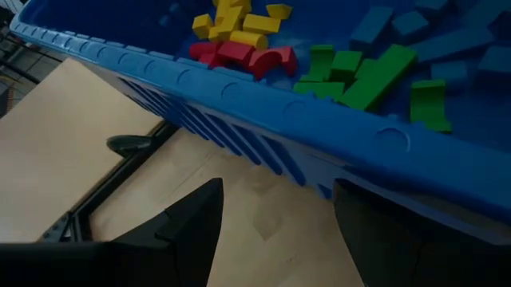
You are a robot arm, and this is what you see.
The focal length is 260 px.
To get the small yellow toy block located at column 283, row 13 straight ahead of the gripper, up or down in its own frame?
up
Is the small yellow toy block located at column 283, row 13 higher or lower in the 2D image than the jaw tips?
higher
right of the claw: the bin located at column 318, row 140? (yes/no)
yes
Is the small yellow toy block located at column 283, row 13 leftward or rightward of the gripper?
right
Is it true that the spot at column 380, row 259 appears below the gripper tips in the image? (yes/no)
yes
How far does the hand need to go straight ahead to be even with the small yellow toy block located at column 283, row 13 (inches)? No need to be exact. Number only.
15
